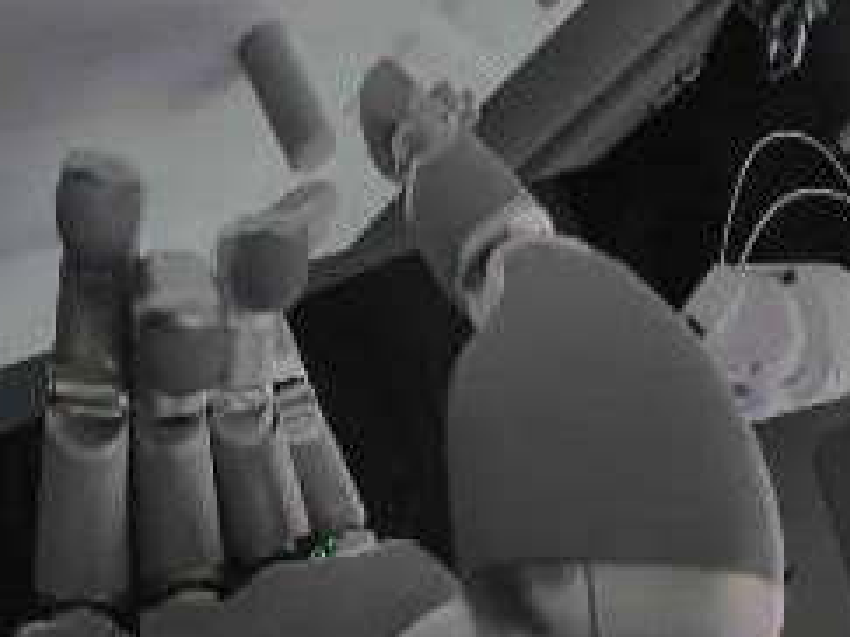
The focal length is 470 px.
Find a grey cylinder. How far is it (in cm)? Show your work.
Position in the image: (271, 64)
Opposite edges: (255, 30), (319, 163)
Size in the image = sqrt((319 - 255)^2 + (163 - 30)^2) = 148 px
True size ≈ 4.1 cm
Distance from the camera = focal length * true size / size in the image = 470 * 4.1 / 148 = 13.0 cm
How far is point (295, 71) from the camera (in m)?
0.14
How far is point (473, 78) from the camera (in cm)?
30.9
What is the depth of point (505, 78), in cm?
35.4
